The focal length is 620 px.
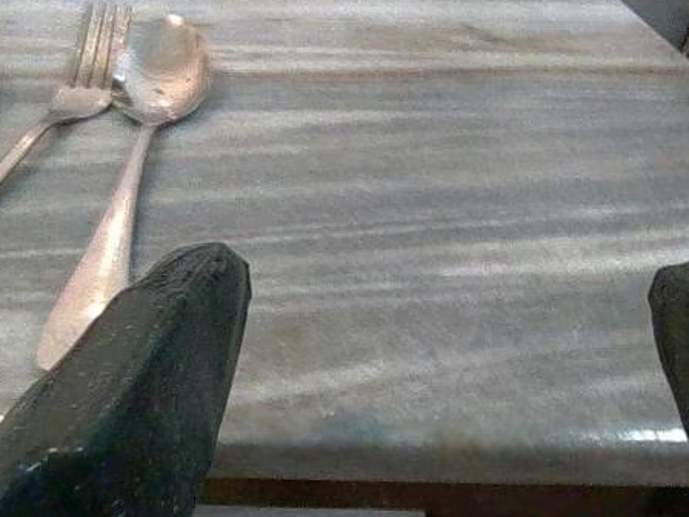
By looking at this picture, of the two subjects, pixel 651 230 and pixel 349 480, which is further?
pixel 651 230

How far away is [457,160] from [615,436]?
132 mm

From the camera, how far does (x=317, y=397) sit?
0.524ft

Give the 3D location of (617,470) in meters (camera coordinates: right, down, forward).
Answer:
(0.067, 0.052, 0.150)

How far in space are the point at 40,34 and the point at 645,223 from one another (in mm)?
313

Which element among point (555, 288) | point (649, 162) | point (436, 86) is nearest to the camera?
point (555, 288)

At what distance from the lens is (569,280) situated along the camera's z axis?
19.4cm

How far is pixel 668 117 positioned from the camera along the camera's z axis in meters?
0.290

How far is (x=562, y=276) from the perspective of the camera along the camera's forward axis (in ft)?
0.642

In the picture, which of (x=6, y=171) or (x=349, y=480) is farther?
(x=6, y=171)

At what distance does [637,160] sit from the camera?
0.834ft

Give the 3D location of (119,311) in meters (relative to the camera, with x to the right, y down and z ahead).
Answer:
(-0.027, 0.006, 0.078)

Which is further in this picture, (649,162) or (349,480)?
(649,162)

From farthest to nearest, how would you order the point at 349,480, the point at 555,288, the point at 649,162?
the point at 649,162 → the point at 555,288 → the point at 349,480

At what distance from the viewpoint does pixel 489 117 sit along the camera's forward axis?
0.927ft

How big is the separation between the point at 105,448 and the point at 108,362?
1.0cm

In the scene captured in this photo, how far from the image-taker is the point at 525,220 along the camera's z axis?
218 mm

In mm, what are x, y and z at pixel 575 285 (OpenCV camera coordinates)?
(73, 8, 192)

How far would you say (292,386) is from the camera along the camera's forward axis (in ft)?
0.531

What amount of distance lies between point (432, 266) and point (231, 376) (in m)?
0.114

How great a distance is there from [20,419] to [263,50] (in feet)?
0.986

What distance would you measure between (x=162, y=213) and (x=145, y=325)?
149 millimetres

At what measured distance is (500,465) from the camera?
0.151 m
